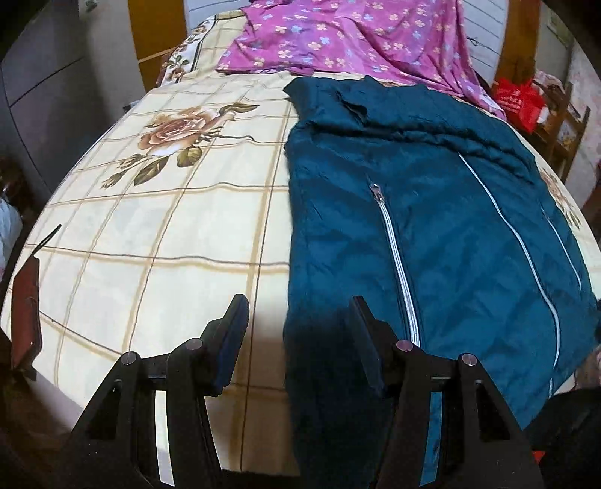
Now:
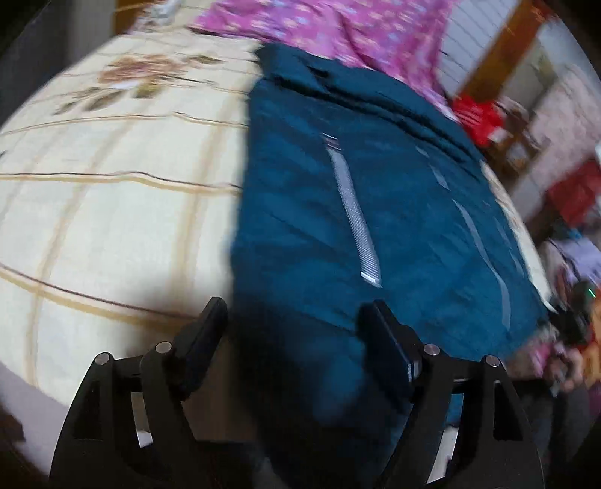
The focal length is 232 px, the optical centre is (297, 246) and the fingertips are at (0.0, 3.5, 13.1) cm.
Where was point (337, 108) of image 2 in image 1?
[377, 144]
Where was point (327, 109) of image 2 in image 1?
[367, 148]
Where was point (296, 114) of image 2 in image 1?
[336, 165]
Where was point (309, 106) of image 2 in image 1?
[348, 150]
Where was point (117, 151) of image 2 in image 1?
[173, 231]
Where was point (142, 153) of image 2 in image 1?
[196, 233]
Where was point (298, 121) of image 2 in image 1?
[339, 175]
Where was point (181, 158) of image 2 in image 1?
[233, 235]
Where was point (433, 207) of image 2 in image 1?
[482, 243]
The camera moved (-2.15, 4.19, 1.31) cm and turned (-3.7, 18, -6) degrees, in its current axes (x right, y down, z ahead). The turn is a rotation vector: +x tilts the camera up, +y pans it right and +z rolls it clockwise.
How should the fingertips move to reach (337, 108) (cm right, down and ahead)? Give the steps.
Match in image 1: (377, 144)
Lens distortion: too large to triangulate
Depth by eye ≈ 26.8 cm
Right of the camera ≈ 5.3 cm
Down from the camera ≈ -18.3 cm
From the fingertips = (right, down, depth) − fingertips = (5.3, -18.3, 26.8) − (0.0, 3.5, 13.1) = (5.3, -21.8, 13.7) cm
Would the fingertips close on that exact spot? no
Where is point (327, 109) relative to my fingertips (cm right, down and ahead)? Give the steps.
Match in image 1: (367, 148)
Lens distortion: too large to triangulate
Depth by eye ≈ 25.6 cm
Right of the camera ≈ 3.8 cm
Down from the camera ≈ -17.3 cm
From the fingertips = (right, down, depth) − fingertips = (3.8, -17.3, 25.6) − (0.0, 3.5, 13.1) = (3.8, -20.8, 12.5) cm
Would the fingertips close on that exact spot? no
